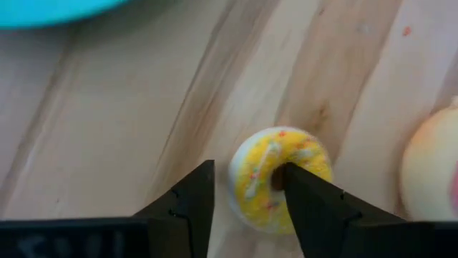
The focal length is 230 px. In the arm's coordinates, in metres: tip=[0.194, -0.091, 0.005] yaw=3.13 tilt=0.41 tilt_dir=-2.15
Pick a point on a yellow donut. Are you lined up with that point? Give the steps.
Yellow donut: pixel (281, 178)
Where the gripper would land: (252, 172)
Offset right in the picture: about 0.012 m
Offset up in the picture: about -0.002 m
Picture right, in the arm's axes = (cos(yaw), sin(yaw)) = (cos(3.13), sin(3.13)) = (-1.000, 0.012)
Picture up, in the arm's axes = (-sin(yaw), cos(yaw)) = (-0.012, -1.000)
Move = offset right * picture right + offset up * picture up = 0.012 * (-1.000, 0.012) + (-0.002) * (-0.012, -1.000) = (-0.012, 0.002) m
New position = tip + move = (0.194, -0.091) + (-0.012, 0.002) = (0.182, -0.089) m
Distance to move = sqrt((-0.012)^2 + 0.002^2) = 0.012 m
Lined up (within 0.02 m)? 0.012 < 0.02, so yes
